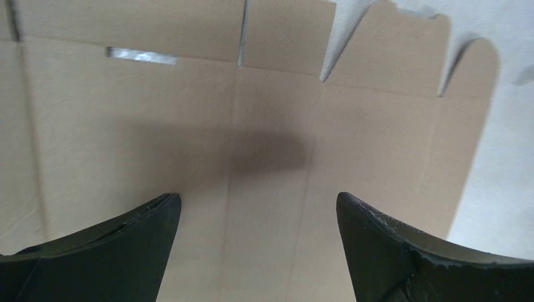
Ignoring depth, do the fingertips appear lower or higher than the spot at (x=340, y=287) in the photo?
higher
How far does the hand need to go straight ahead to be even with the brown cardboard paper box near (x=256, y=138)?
~30 millimetres
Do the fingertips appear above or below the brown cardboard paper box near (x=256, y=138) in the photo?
below
